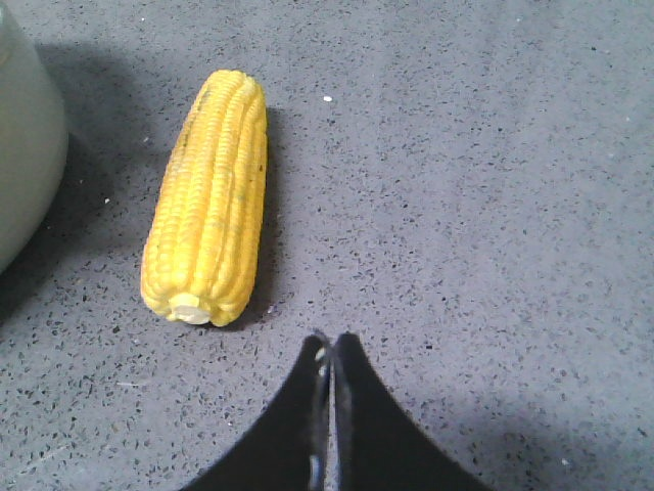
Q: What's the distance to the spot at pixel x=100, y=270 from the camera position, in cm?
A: Around 26.5 centimetres
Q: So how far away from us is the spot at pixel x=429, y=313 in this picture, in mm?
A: Around 241 millimetres
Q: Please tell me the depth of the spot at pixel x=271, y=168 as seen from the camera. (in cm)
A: Around 30.3 centimetres
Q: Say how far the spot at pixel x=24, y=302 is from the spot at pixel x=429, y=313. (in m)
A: Around 0.204 metres
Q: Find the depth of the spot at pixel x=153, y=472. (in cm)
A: Around 20.6 centimetres
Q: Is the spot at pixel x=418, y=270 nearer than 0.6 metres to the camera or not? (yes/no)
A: Yes
